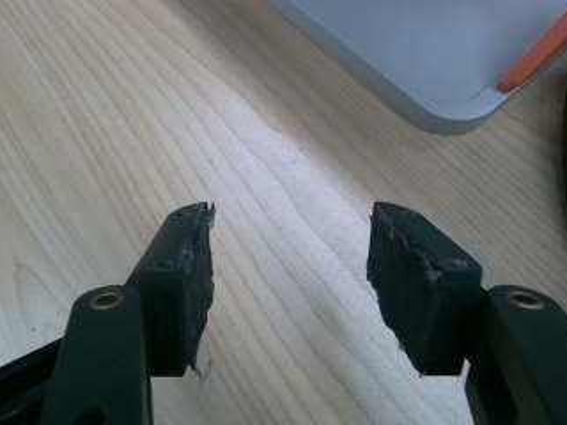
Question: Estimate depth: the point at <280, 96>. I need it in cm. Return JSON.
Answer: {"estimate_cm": 18.7}

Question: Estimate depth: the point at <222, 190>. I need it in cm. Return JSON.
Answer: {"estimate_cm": 17.0}

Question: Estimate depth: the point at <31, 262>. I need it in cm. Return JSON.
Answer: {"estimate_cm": 16.0}

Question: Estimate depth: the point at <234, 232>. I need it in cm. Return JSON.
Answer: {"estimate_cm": 16.3}

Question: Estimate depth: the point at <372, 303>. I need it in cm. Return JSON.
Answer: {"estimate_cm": 15.2}

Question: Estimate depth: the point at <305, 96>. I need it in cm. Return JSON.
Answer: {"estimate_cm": 18.6}

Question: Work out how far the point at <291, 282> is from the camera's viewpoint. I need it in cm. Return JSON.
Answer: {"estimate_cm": 15.5}

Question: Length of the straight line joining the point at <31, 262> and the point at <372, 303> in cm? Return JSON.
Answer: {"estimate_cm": 14.5}

